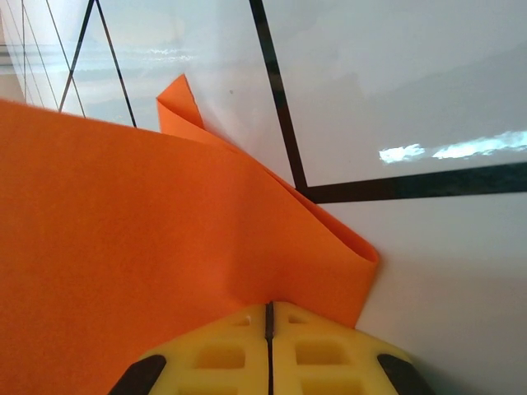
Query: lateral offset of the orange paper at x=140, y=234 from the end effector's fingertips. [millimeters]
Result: 35 mm to the left
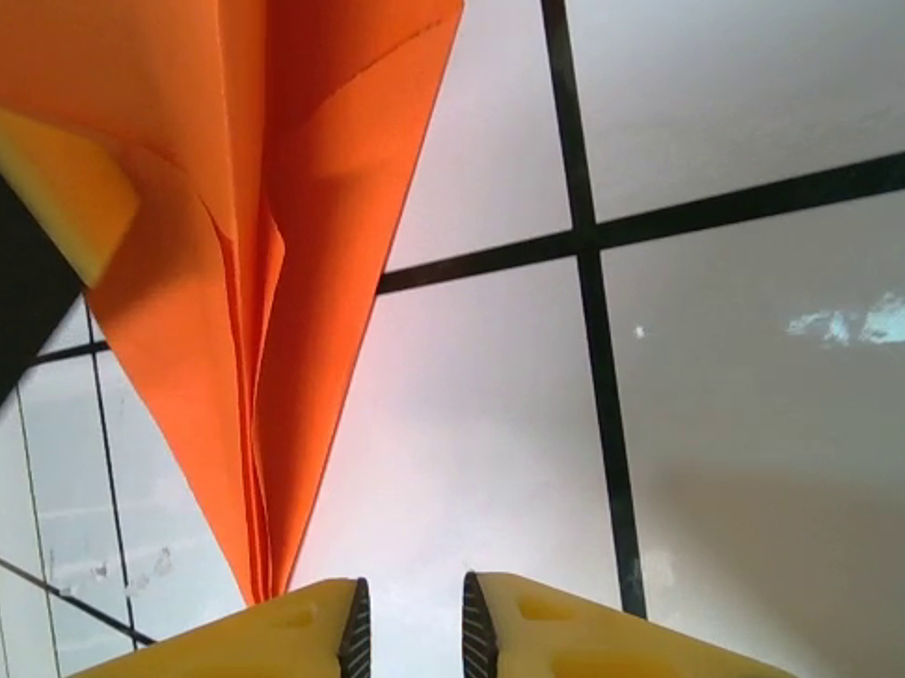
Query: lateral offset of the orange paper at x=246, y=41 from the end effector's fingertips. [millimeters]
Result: 30 mm to the left
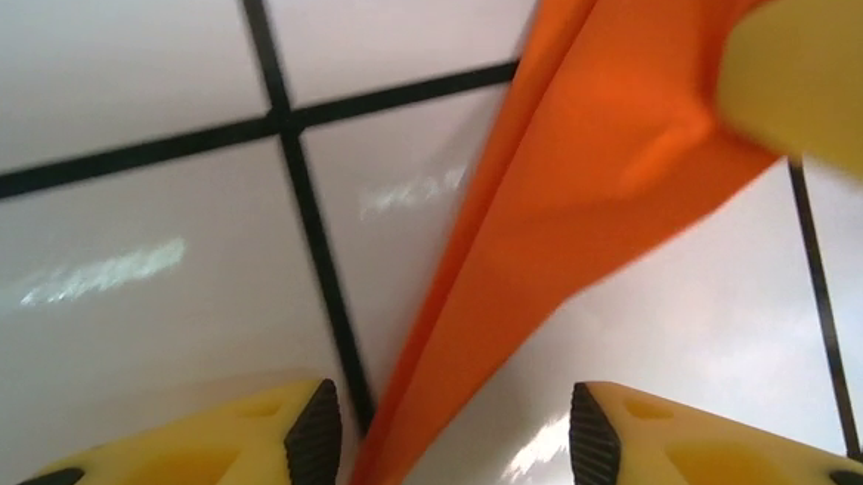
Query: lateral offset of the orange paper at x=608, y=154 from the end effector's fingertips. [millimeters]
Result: 28 mm to the right
